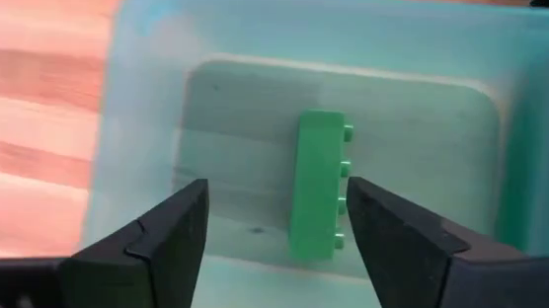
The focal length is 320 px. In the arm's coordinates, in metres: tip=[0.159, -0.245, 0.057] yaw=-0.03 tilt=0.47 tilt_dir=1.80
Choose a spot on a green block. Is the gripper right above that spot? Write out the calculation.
Green block: at (316, 237)
Where the gripper would land: (286, 181)
Error right in the image ≈ 0.015 m
Error up in the image ≈ -0.026 m
Image right, in the arm's axes = (cos(yaw), sin(yaw)) = (cos(-0.03), sin(-0.03)) = (1.000, -0.030)
Image up, in the arm's axes = (-sin(yaw), cos(yaw)) = (0.030, 1.000)
Move = error right × image right + error up × image up = 0.015 × (1.000, -0.030) + (-0.026) × (0.030, 1.000) = (0.014, -0.026) m
New position = tip + move = (0.159, -0.245) + (0.014, -0.026) = (0.173, -0.271) m
Distance to move = √(0.014² + (-0.026)²) = 0.030 m
Lined up (within 0.02 m)? 0.030 ≥ 0.02, so no
